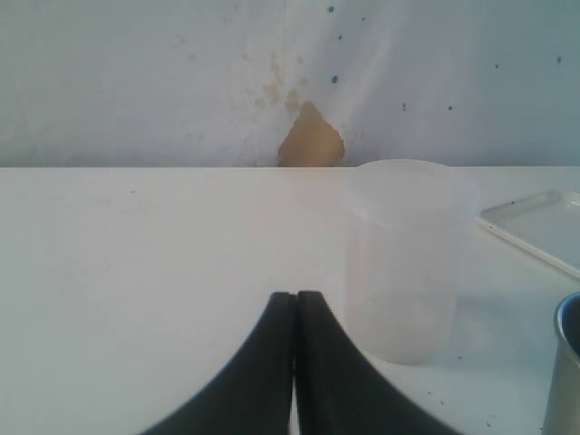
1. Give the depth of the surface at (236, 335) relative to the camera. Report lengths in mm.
339
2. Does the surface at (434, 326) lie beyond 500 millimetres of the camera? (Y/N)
N
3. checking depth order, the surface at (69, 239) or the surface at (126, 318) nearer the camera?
surface at (126, 318)
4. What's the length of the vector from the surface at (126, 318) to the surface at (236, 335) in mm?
91
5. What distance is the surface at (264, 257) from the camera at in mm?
432
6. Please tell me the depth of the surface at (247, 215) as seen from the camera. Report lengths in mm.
508
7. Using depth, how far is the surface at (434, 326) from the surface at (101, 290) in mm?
273
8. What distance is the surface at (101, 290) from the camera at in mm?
386
